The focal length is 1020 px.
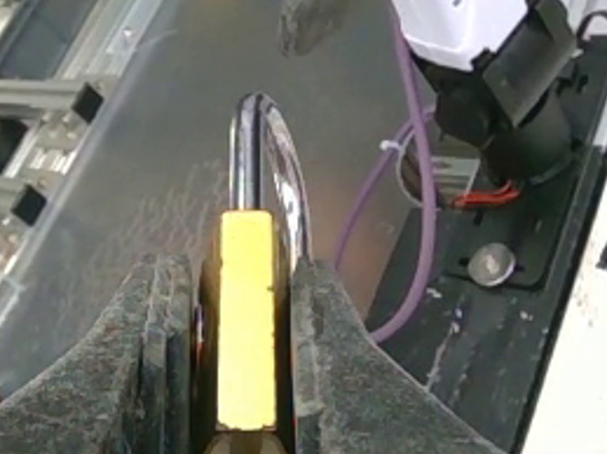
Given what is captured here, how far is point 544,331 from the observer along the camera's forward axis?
61.9 cm

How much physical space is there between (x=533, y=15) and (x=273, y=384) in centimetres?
49.4

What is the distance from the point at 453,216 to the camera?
691 millimetres

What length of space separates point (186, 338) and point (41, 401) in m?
0.025

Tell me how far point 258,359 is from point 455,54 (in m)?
0.464

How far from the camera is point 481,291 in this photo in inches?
25.76

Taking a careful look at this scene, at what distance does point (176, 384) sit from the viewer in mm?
108

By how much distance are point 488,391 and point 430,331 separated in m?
0.059

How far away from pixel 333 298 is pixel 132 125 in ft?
2.745

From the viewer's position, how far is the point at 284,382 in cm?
11.9

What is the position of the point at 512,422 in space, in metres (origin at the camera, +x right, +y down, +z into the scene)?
(0.120, 0.112, 0.599)

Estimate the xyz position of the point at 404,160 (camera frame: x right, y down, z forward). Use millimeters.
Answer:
(73, -50, 742)

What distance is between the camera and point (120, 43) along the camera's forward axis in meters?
1.017

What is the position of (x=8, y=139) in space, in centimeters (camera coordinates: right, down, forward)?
(-29.9, -9.0, 102.1)

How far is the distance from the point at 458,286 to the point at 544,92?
0.448 ft

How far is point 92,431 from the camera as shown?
0.278 ft

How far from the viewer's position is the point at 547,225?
0.651 m

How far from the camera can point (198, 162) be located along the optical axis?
0.861 meters
